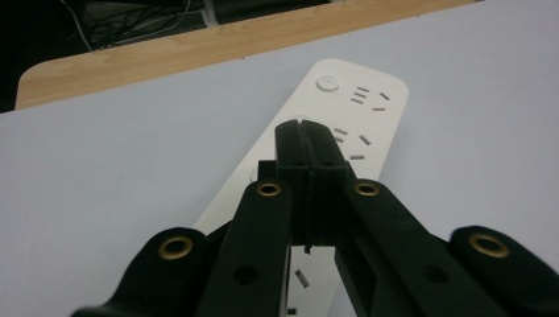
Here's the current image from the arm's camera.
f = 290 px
Input: the point at (431, 101) further from lens than the point at (327, 101)
True or false?
Output: true
Input: Which sits further from the lens, the point at (17, 56) or the point at (253, 223)?
Output: the point at (17, 56)
Input: I want to know how far the point at (382, 194) is from the camera. (in millimeters) Roughly is fine.
Output: 75 mm
Input: Tell me which of the point at (350, 139) and the point at (342, 185) is more distant from the lens.
Output: the point at (350, 139)
